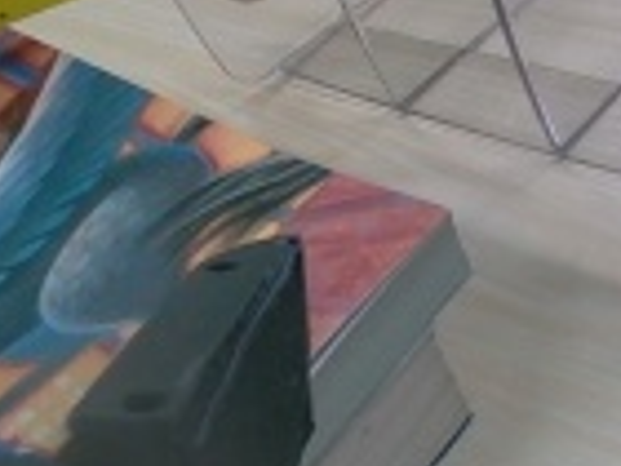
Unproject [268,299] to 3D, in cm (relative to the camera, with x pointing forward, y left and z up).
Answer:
(9.2, 0.3, -0.6)

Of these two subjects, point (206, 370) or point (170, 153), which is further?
point (170, 153)

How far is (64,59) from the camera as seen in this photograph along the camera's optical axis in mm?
282

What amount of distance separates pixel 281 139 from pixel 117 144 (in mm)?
154

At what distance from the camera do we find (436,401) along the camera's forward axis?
0.20 m

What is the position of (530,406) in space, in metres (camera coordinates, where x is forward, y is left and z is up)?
(0.248, -0.058, -0.046)

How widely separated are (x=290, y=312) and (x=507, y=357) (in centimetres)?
17.8

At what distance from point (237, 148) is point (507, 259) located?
0.340 ft

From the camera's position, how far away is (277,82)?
0.43 meters

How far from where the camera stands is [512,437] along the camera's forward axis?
24.4cm

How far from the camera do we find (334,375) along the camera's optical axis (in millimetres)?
169

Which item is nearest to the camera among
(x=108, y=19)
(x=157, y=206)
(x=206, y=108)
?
(x=157, y=206)

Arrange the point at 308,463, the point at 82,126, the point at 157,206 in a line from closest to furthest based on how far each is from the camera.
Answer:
1. the point at 308,463
2. the point at 157,206
3. the point at 82,126

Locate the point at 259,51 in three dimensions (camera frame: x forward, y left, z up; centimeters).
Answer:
(44.8, 2.1, 8.2)

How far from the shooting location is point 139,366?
8.1 centimetres

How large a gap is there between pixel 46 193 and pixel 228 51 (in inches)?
8.10

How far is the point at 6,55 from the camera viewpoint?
29.8cm

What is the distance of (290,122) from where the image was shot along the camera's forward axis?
0.40 metres

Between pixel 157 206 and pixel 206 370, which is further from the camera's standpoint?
pixel 157 206

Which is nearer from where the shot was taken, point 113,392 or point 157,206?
point 113,392

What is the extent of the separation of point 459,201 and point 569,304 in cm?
6.5

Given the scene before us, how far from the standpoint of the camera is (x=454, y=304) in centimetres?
28.7

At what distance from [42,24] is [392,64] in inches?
10.74
